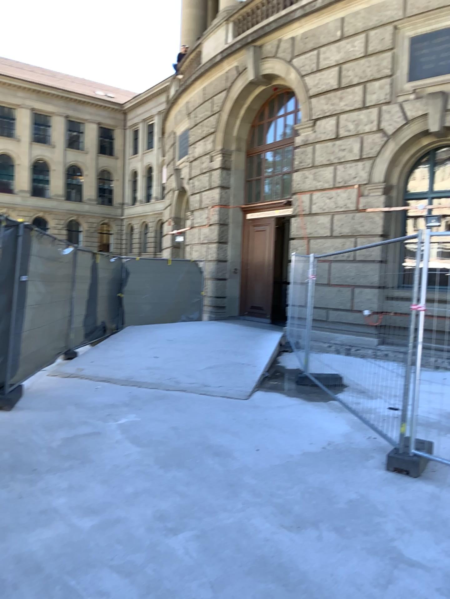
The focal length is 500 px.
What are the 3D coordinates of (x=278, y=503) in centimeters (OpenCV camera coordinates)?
(35, 137, 333)

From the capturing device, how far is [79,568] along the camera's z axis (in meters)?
2.47

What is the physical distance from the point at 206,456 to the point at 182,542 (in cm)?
136

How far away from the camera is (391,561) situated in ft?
8.85

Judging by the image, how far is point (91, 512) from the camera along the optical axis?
3.04 m

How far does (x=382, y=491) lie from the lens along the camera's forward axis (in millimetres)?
3629

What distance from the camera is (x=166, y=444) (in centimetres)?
434

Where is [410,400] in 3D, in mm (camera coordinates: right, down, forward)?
(1522, 848, 4121)

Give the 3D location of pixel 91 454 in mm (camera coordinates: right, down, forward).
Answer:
(-1086, 1262, 4023)

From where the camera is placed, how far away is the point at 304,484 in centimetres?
367

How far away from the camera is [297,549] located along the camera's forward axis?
9.04ft

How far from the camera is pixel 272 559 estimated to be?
264 centimetres

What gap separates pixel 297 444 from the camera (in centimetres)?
456

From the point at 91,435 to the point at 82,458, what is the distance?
574 millimetres
